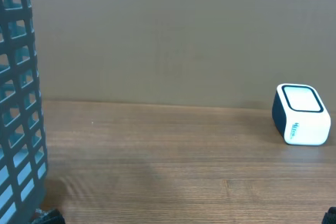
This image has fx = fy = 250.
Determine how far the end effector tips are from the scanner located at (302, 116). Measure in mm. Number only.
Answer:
432
